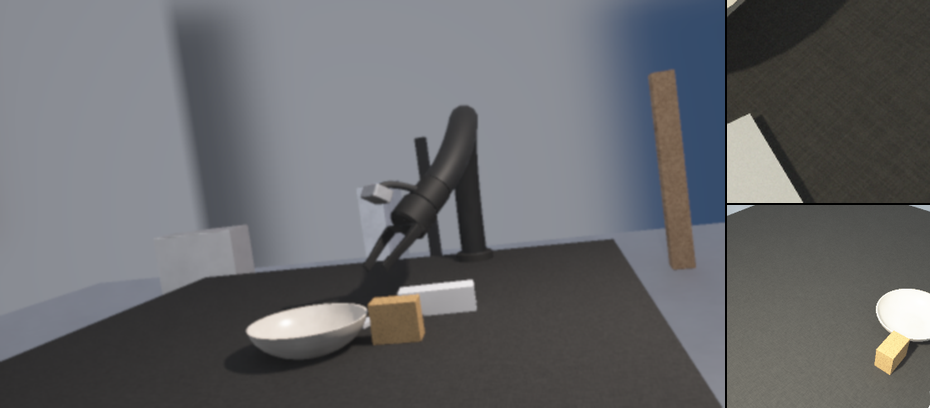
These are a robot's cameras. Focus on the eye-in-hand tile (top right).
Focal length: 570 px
Depth of the spot at (x=842, y=172) from the viewer in mm? Format: JSON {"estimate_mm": 219}
Say the depth of the spot at (x=883, y=70). (Unit: mm) Format: JSON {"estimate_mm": 243}
What is the Euclidean distance between the spot at (x=903, y=189) and the spot at (x=883, y=70) in mm? Format: JSON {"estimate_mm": 51}
What's the distance to the spot at (x=878, y=123) from the camera position in mm? Format: JSON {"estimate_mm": 231}
The spot at (x=880, y=6) closer than 100 mm to the lens? Format: JSON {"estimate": false}
camera to the spot at (x=903, y=189) distance pls
(Unit: mm) Format: JSON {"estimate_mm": 219}
Taking depth into account, what's the distance between the spot at (x=880, y=6) and the spot at (x=842, y=172) in mm? Format: JSON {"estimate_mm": 80}
